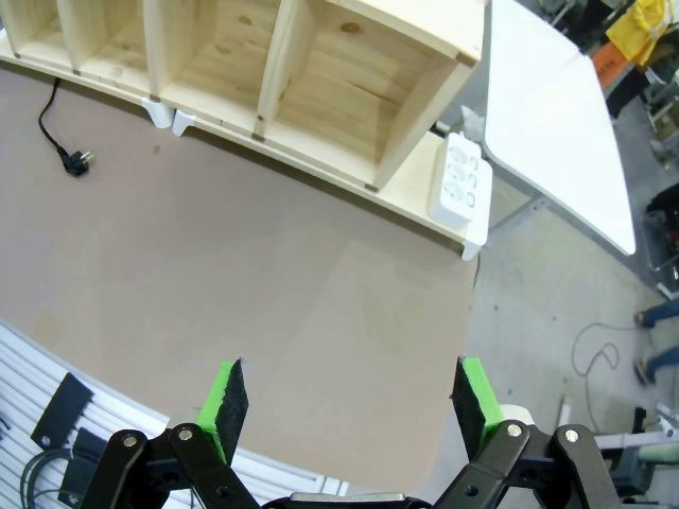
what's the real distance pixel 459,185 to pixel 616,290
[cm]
238.3 cm
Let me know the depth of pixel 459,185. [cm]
59.9 cm
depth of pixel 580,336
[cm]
191.7 cm
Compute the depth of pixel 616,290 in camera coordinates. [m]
2.194 m
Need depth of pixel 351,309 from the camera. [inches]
22.2 in
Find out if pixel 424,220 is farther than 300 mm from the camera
Yep
